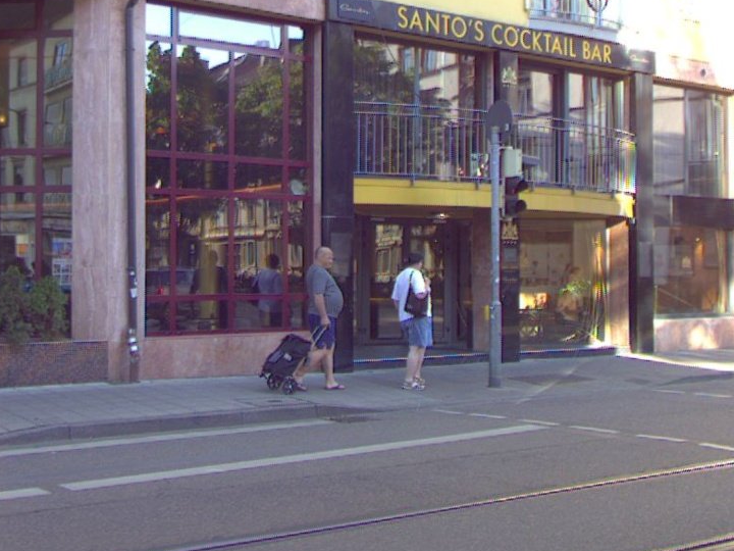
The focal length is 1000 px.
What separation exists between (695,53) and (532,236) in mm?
5144

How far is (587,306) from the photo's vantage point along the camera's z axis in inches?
762

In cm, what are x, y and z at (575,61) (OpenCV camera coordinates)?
(367, -368, 1866)

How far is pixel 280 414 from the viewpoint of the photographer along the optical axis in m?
10.5

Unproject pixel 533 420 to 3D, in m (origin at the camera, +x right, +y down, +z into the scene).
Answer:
(1.59, 1.36, 10.24)

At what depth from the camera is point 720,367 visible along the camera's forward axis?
16314 millimetres

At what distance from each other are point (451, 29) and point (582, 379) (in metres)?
5.58

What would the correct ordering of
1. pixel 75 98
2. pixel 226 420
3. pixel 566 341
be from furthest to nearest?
pixel 566 341 > pixel 75 98 > pixel 226 420

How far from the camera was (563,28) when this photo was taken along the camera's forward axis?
17.7 metres

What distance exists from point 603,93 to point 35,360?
11.9 m

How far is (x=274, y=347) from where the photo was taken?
12.1 meters

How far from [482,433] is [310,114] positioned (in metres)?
6.58

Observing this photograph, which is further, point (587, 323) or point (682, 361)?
point (587, 323)

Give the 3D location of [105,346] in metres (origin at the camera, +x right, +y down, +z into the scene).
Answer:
(-3.32, 0.87, 12.46)

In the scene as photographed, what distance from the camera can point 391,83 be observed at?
15931mm

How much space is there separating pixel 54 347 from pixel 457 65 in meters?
8.35

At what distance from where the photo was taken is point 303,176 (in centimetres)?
1471

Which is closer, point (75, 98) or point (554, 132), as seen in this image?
point (75, 98)

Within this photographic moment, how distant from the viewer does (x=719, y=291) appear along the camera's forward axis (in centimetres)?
2134

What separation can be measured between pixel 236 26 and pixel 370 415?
835cm

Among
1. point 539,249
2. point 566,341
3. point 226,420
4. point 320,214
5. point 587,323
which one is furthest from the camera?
point 539,249

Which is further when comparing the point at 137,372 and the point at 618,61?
the point at 618,61

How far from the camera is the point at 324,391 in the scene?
38.9 ft
